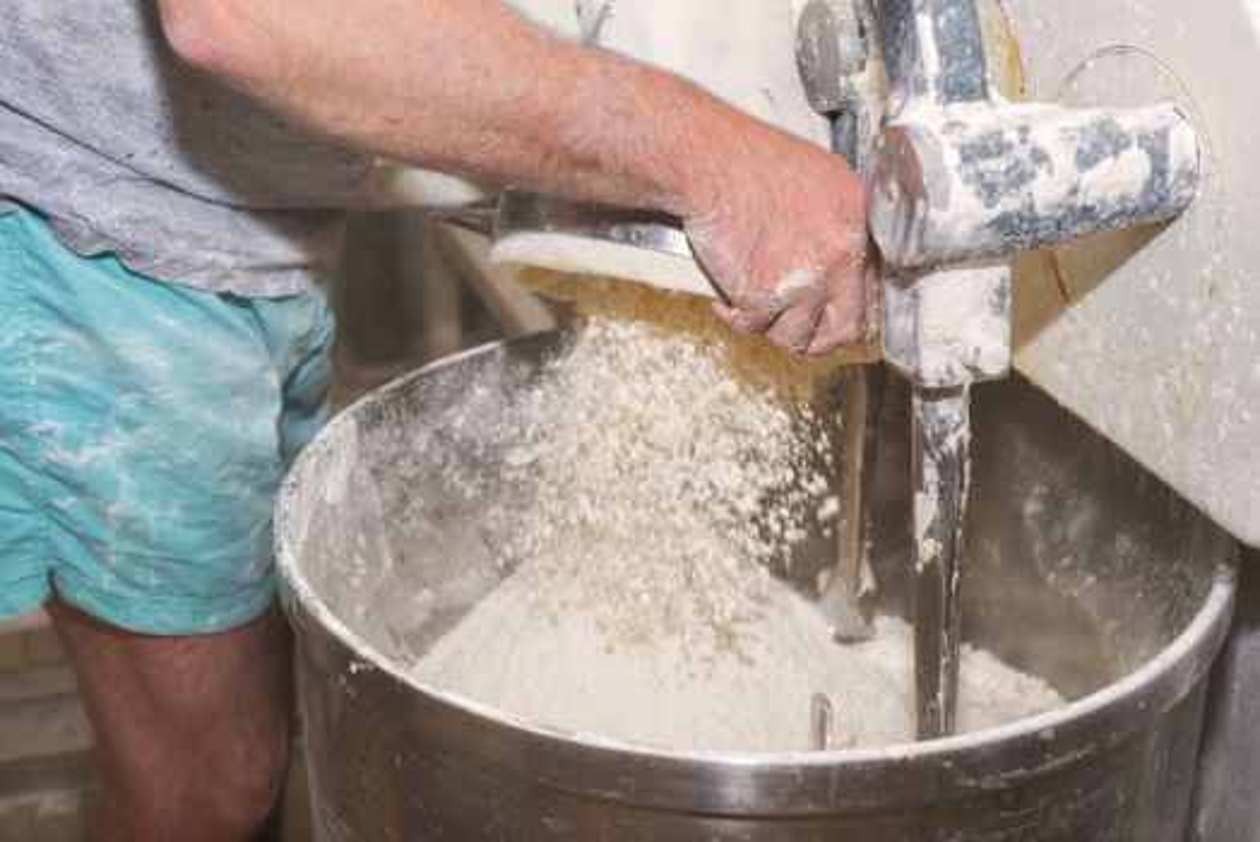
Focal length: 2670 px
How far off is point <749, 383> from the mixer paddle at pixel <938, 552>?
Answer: 0.27 meters
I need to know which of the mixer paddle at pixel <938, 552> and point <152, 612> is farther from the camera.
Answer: point <152, 612>
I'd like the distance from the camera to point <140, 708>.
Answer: 2.23 meters
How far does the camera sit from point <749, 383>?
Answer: 1.97 meters
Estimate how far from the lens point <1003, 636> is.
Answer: 2.24 meters
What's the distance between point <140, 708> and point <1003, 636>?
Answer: 0.73 meters
